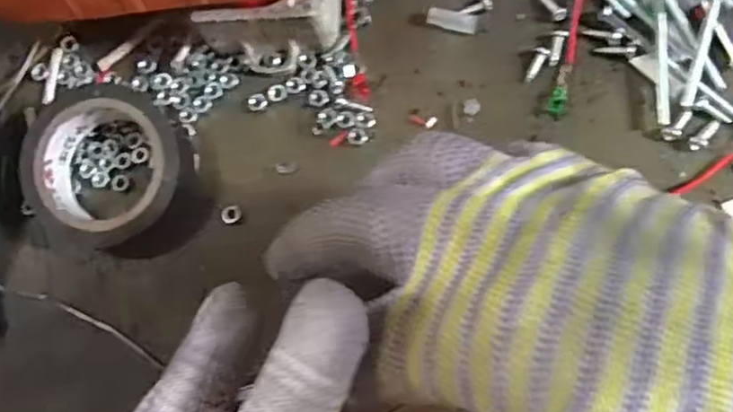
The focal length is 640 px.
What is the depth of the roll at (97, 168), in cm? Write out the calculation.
Endpoints: (19, 168), (195, 168)
Actual size ≈ 7.0 cm
Size in the image = 195 − 19 = 176 px
Depth = focal length × actual size ÷ size in the image = 640 × 7.0 ÷ 176 = 25.5 cm
